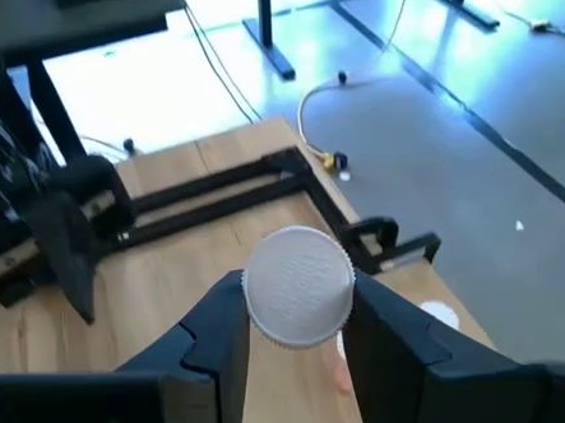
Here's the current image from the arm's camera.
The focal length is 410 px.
estimated depth of the spot at column 468, row 101 (centimetres) = 214.0
range the spot at column 396, row 394 to the spot at column 97, row 353 (centimetres) = 47.0
the spot at column 468, row 101 to the spot at column 220, row 227 straight line (centimetres) = 195.5
viewer distance to the spot at column 514, row 354 (centimetres) = 131.2
lens-to-spot at column 396, row 394 distance (centimetres) = 7.0
the spot at column 220, row 227 depth value (centimetres) = 57.6
farther target (the spot at column 276, row 407, the spot at column 10, row 315) = spot at column 10, row 315
